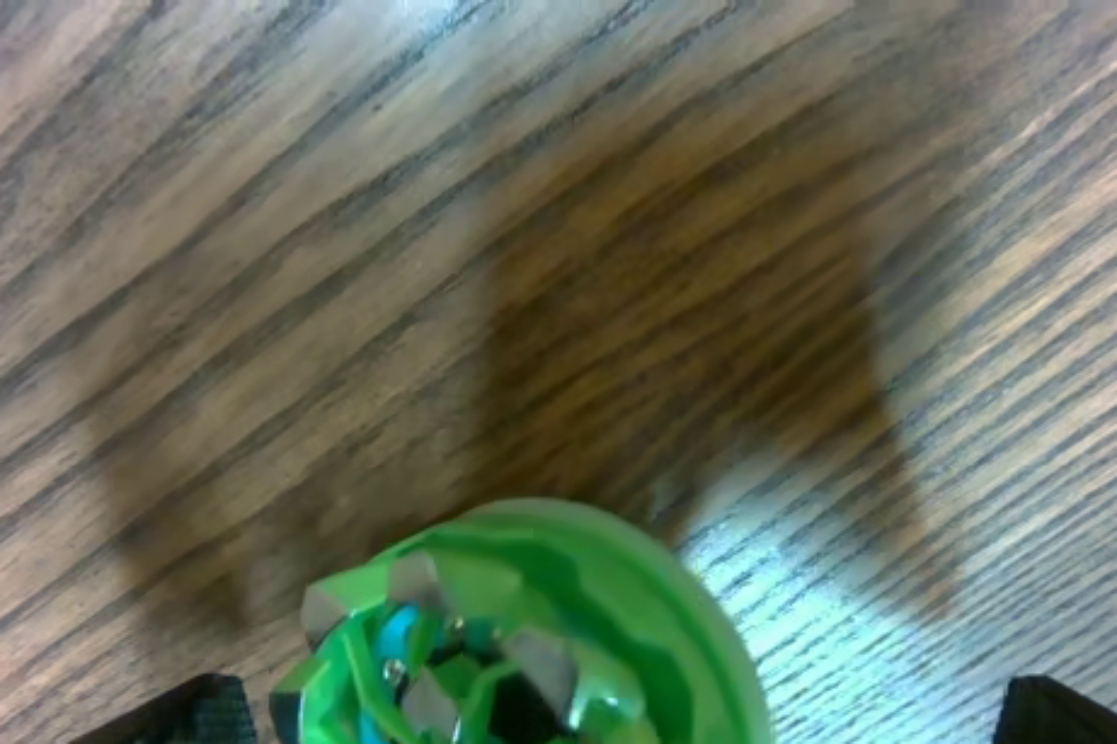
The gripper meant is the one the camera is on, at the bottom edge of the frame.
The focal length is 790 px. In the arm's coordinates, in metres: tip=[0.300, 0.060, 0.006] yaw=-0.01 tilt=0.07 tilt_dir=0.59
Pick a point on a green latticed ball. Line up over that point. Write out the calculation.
Green latticed ball: pixel (536, 691)
Going straight down, the gripper lands at: (603, 638)
Offset right in the image ≈ -0.008 m
Offset up in the image ≈ 0.017 m (measured in the arm's xy plane; from this camera angle, the point appears below the landing spot)
Image right, in the arm's axes = (cos(yaw), sin(yaw)) = (cos(-0.01), sin(-0.01)) = (1.000, -0.010)
Image up, in the arm's axes = (-sin(yaw), cos(yaw)) = (0.010, 1.000)
Move = offset right × image right + offset up × image up = -0.008 × (1.000, -0.010) + 0.017 × (0.010, 1.000) = (-0.008, 0.017) m
Target = tip + move = (0.300, 0.060) + (-0.008, 0.017) = (0.292, 0.077) m
Distance to move = √((-0.008)² + 0.017²) = 0.019 m
Already lined up (within 0.02 m)? 0.019 < 0.02, so yes
